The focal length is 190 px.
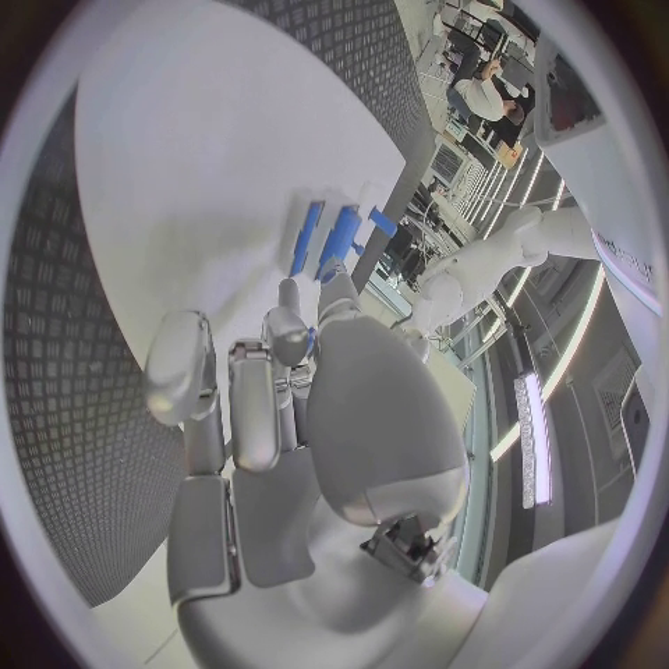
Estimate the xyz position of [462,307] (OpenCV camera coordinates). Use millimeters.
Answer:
(284, -46, 340)

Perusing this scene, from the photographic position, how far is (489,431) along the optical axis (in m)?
1.72

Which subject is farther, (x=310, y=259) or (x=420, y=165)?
(x=420, y=165)

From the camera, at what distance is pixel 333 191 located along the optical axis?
15.0 cm

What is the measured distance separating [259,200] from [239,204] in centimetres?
1.4

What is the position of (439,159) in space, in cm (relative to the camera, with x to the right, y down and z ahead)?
(132.6, -166.8, 163.9)

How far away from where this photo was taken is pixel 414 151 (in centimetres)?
27.9

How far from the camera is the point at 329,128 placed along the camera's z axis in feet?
0.32

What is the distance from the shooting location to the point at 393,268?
1.72m

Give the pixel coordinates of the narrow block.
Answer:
[342,241]

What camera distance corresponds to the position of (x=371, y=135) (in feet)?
0.46

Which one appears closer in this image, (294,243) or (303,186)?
(303,186)

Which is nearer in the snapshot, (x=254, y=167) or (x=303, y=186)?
(x=254, y=167)

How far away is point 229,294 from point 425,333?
38.8 centimetres

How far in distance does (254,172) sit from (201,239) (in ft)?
0.12

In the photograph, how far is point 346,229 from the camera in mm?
149

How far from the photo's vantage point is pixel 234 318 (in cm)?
13.5

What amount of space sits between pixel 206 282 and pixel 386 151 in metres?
0.23
